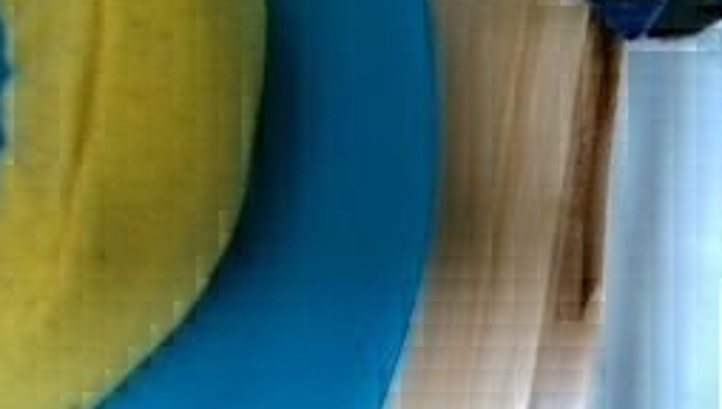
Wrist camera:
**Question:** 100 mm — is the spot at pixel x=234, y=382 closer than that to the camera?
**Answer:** no

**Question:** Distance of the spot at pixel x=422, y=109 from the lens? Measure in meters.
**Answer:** 0.140 m

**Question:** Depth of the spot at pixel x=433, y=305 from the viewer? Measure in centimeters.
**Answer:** 15.3 cm

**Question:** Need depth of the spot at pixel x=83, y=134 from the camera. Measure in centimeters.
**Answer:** 12.3 cm

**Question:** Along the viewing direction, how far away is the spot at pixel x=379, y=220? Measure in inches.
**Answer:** 5.5 in

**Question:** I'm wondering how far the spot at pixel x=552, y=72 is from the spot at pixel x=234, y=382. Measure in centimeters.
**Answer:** 7.9 cm

